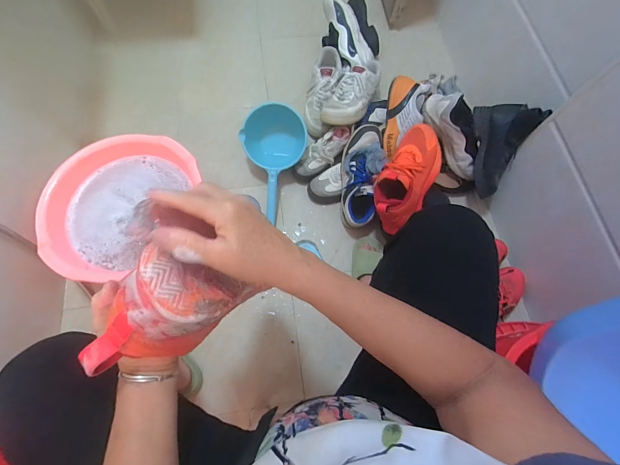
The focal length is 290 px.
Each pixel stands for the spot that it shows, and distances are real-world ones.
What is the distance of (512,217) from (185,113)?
1.057 m

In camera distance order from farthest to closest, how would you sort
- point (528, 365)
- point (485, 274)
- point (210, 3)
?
point (210, 3) → point (528, 365) → point (485, 274)

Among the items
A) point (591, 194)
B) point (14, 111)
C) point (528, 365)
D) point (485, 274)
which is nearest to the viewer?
point (485, 274)

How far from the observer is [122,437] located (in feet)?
0.931

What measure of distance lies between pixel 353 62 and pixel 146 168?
73.5 cm

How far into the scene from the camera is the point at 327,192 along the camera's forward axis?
85.9cm

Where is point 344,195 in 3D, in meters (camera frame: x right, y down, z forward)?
(0.093, -0.101, 0.803)

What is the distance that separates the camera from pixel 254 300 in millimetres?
798

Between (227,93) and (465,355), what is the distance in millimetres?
1041

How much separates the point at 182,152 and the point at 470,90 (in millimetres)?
962

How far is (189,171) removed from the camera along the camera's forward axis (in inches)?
29.43

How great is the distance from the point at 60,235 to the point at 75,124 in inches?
16.11

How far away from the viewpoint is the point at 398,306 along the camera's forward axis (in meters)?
0.276

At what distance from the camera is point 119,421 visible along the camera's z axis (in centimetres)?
29.2

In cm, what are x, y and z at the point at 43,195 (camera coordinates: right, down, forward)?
(-63.3, -8.8, 69.9)

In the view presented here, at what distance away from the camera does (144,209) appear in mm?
256

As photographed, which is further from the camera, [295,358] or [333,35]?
[333,35]

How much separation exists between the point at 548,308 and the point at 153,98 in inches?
52.12

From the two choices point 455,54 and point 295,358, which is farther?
point 455,54

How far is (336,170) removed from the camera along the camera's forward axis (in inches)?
33.91

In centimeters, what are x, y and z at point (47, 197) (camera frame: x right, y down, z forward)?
(-62.7, -8.5, 70.2)

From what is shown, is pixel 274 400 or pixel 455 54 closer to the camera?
pixel 274 400

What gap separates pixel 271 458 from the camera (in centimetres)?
28.3
